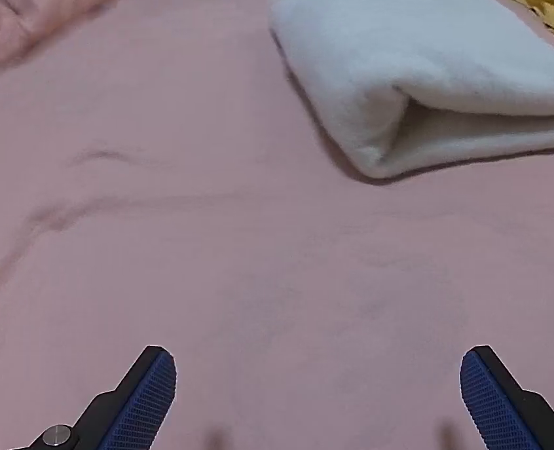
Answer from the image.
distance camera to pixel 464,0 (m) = 0.338
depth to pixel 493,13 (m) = 0.306
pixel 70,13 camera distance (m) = 0.595
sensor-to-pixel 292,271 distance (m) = 0.197
